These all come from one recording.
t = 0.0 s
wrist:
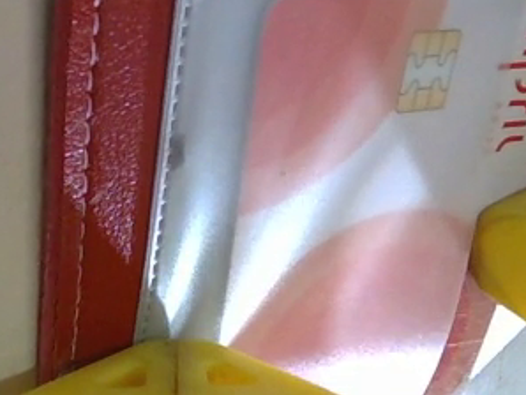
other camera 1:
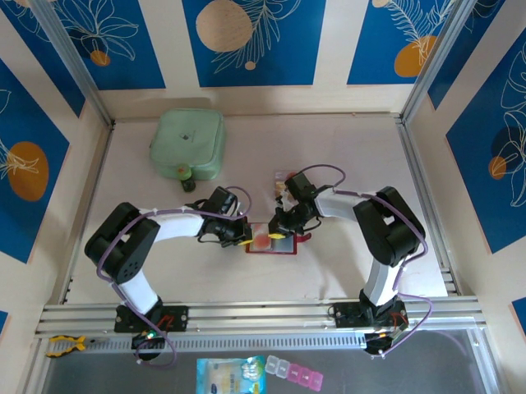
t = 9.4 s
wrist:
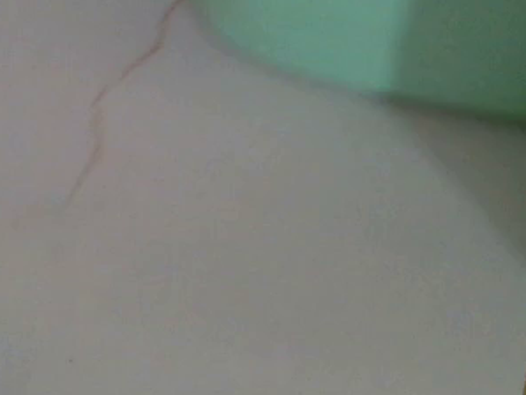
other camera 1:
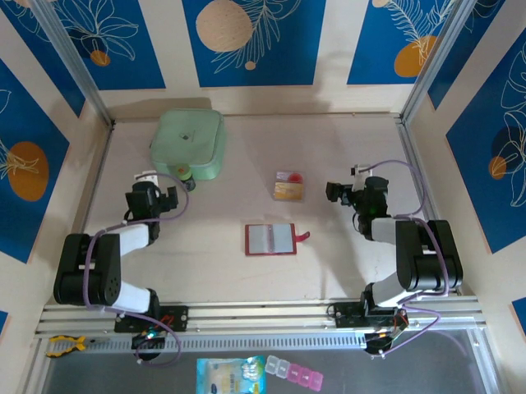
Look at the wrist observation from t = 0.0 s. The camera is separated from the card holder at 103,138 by 2.7 inches.
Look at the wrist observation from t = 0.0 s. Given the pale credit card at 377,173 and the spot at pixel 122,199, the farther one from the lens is the pale credit card at 377,173.
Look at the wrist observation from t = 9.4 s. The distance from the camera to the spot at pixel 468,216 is 6.9 inches.
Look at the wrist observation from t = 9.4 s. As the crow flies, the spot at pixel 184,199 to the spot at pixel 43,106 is 2.0 inches.
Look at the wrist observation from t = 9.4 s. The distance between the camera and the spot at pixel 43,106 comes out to 7.4 inches.
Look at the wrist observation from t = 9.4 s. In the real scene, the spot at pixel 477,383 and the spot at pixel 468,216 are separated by 1.5 inches, point to point.
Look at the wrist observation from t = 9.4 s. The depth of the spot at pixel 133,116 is 7.4 inches.
